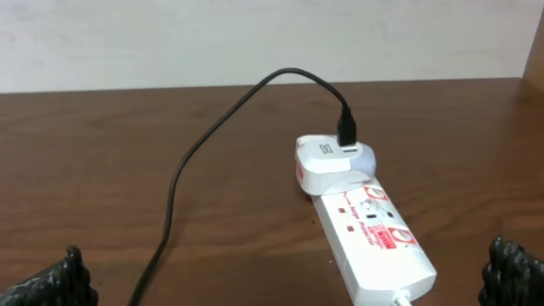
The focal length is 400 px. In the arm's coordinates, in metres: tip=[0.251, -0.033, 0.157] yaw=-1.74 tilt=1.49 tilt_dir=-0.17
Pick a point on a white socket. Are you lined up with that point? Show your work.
White socket: pixel (368, 228)
Where the gripper would land if lowered straight down: below the image
Error right in the image ≈ 0.073 m
Error up in the image ≈ 0.178 m
Image right, in the arm's axes = (cos(yaw), sin(yaw)) = (cos(-1.74), sin(-1.74)) = (-0.168, -0.986)
Image up, in the arm's axes = (-sin(yaw), cos(yaw)) = (0.986, -0.168)
Move = error right · image right + error up · image up = 0.073 · (-0.168, -0.986) + 0.178 · (0.986, -0.168) = (0.163, -0.102) m
New position = tip + move = (0.251, -0.033) + (0.163, -0.102) = (0.414, -0.135) m
Distance to move = √(0.163² + (-0.102)²) = 0.192 m
Lined up (within 0.02 m)? 0.192 ≥ 0.02, so no
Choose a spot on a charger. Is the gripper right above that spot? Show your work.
Charger: pixel (170, 202)
Where the gripper would land if lowered straight down: below the image
Error right in the image ≈ -0.099 m
Error up in the image ≈ 0.228 m
Image right, in the arm's axes = (cos(yaw), sin(yaw)) = (cos(-1.74), sin(-1.74)) = (-0.168, -0.986)
Image up, in the arm's axes = (-sin(yaw), cos(yaw)) = (0.986, -0.168)
Move = error right · image right + error up · image up = -0.099 · (-0.168, -0.986) + 0.228 · (0.986, -0.168) = (0.241, 0.059) m
New position = tip + move = (0.251, -0.033) + (0.241, 0.059) = (0.492, 0.026) m
Distance to move = √(0.241² + 0.059²) = 0.248 m
Lined up (within 0.02 m)? 0.248 ≥ 0.02, so no
